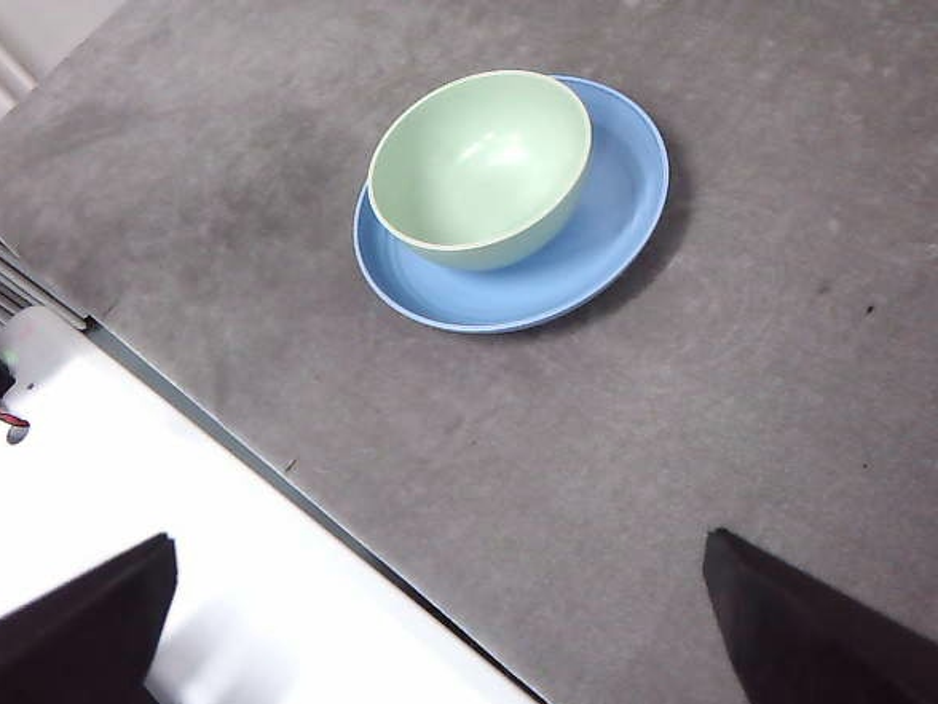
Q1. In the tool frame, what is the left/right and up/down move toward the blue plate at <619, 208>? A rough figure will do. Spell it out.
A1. eleven centimetres to the right and one centimetre up

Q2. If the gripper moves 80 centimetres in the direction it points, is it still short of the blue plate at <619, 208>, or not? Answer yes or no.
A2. no

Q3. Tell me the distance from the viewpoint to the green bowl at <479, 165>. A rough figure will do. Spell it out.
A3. forty-eight centimetres

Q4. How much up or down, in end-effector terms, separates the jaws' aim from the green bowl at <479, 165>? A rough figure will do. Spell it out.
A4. three centimetres up

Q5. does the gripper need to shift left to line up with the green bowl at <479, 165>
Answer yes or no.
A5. no

